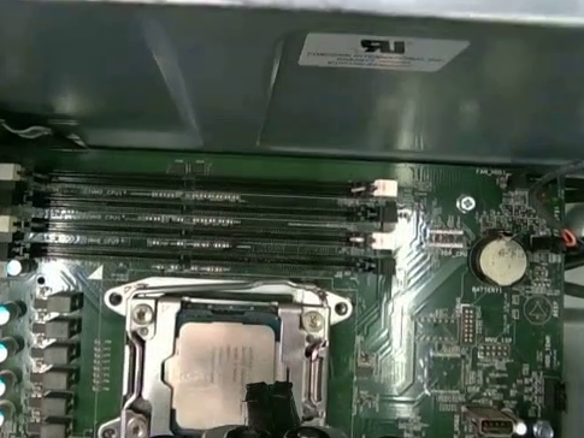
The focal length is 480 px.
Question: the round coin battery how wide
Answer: 2.4 centimeters.

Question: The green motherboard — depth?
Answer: 20.2 centimeters.

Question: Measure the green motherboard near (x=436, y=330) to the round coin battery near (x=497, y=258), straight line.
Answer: 4.0 centimeters.

